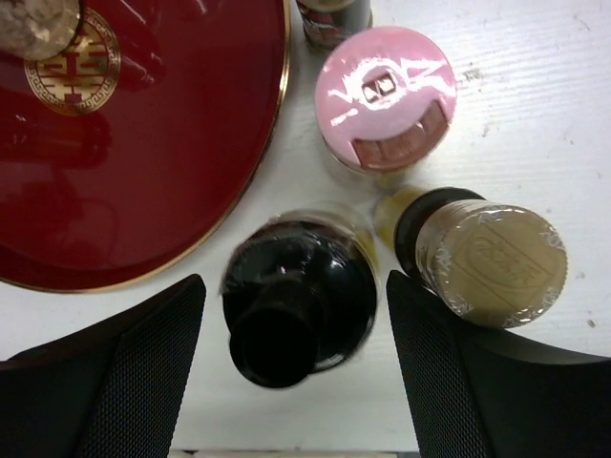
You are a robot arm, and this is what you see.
How far apart are the pink-capped jar at 385,96 and the dark bottle at 296,305 in real space, point to point?
=> approximately 7.4 cm
How far apart are the tan-capped bottle at 492,262 and the spot at 72,227 in real space, point to point?
=> approximately 27.2 cm
Which is nearer to the camera, would you say: the pink-capped jar at 385,96 or the tan-capped bottle at 492,262?
=> the tan-capped bottle
